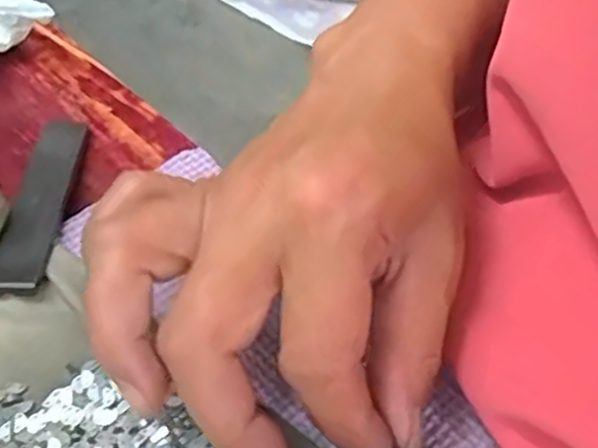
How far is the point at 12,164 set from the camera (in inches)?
11.75

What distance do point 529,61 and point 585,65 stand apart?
0.071 feet

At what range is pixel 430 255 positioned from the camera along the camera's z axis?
20.5 centimetres

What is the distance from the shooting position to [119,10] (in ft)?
4.945

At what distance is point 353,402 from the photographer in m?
0.183

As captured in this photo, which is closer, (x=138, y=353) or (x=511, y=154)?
(x=138, y=353)

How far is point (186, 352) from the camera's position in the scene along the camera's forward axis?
0.572ft

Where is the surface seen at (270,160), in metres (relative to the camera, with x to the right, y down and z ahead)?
(-0.008, -0.017, 0.196)

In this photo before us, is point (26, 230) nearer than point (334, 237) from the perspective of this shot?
No

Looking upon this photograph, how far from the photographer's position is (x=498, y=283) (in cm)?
22.9

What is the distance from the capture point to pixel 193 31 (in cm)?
148.1

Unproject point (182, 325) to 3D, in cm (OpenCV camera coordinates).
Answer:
(-2.9, 2.5, 17.7)

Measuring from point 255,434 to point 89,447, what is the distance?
0.059 m

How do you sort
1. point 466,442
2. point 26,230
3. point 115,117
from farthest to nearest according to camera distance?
point 115,117, point 26,230, point 466,442

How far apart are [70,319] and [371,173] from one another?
0.117m

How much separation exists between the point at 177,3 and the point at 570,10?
1.499 meters

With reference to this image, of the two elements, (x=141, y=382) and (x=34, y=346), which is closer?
(x=141, y=382)

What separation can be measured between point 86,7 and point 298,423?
4.632 ft

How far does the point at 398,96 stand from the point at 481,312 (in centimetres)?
7.0

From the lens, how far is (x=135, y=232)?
18.2 cm

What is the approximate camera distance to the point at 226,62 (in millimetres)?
1407

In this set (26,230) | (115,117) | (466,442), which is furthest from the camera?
(115,117)

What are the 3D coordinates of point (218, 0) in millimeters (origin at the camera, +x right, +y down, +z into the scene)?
(-171, -466, 1577)
